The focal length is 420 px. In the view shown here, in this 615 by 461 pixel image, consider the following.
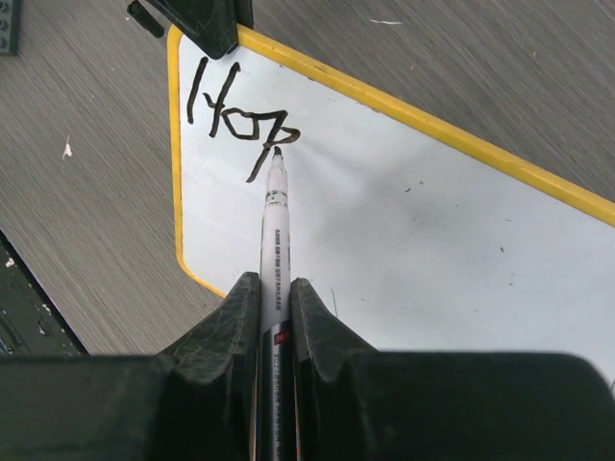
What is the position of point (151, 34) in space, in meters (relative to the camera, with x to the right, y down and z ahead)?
(-0.136, -0.171, 0.355)

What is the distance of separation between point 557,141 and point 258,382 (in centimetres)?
30.9

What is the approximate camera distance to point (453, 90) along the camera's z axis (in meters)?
0.326

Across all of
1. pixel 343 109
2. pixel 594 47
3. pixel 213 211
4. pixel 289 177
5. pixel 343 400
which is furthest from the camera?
pixel 594 47

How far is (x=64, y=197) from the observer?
1.188 ft

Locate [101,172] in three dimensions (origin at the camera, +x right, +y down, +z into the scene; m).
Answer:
(-0.183, -0.052, 0.358)

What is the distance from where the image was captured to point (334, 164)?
186mm

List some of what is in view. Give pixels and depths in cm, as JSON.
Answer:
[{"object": "black letters", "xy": [233, 120], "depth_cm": 19.6}]

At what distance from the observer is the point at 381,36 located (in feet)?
1.091

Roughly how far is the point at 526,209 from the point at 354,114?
0.244 ft

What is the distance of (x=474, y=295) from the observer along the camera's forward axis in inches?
7.92

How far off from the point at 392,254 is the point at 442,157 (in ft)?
0.204

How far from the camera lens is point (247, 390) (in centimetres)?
8.7

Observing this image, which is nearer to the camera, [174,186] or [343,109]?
[343,109]

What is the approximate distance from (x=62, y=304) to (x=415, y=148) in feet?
1.127

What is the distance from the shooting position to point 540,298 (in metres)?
0.185

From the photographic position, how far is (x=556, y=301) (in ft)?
0.597

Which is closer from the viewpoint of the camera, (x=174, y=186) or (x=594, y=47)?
(x=174, y=186)
